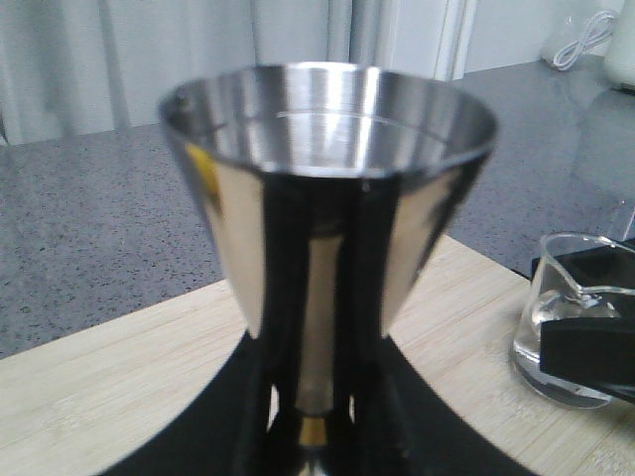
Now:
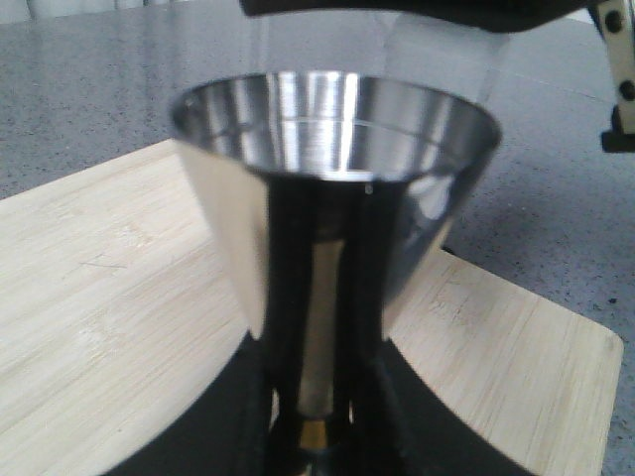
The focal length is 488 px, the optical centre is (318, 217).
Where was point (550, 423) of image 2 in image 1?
out of view
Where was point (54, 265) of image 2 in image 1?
hidden
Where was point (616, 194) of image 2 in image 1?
out of view
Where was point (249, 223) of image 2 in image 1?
moved
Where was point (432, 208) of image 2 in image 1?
moved
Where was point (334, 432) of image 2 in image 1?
on the gripper
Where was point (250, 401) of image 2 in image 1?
on the gripper
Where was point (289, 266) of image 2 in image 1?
moved
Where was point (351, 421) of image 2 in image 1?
on the gripper
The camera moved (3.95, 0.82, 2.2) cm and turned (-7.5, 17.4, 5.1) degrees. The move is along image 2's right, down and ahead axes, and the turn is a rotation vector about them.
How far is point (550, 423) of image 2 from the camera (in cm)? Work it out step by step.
In image 1: out of view, so can't triangulate
Depth ≈ 18.8 cm
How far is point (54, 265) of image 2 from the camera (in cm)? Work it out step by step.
In image 1: hidden, so can't triangulate
Depth ≈ 21.7 cm
